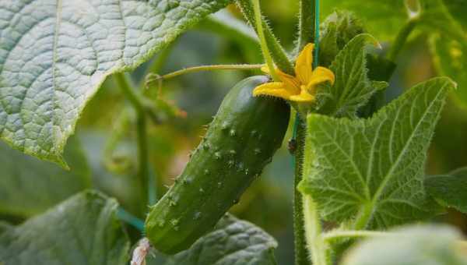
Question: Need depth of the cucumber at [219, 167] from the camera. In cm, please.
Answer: It's roughly 51.1 centimeters from the lens.

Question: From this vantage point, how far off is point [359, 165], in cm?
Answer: About 47.6 centimeters.

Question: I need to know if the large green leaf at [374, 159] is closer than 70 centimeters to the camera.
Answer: Yes.

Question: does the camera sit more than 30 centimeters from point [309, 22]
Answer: Yes.

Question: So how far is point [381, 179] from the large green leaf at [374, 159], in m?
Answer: Approximately 0.012 meters.

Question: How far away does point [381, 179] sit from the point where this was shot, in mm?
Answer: That's 480 millimeters.

